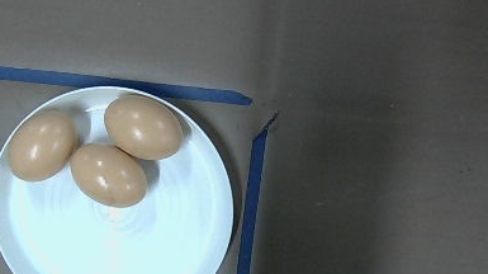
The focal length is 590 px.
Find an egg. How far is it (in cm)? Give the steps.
Position in the image: (142, 126)
Endpoints: (107, 127), (180, 127)
Span in the image = 180 − 107 = 73 px
Real span ≈ 5.2 cm
Distance = focal length × real span / span in the image = 590 × 5.2 / 73 = 42.0 cm
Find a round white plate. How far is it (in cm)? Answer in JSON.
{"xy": [105, 265], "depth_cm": 45.8}
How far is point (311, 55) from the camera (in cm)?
42.8
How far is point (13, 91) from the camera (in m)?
0.443
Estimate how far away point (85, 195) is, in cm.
44.8
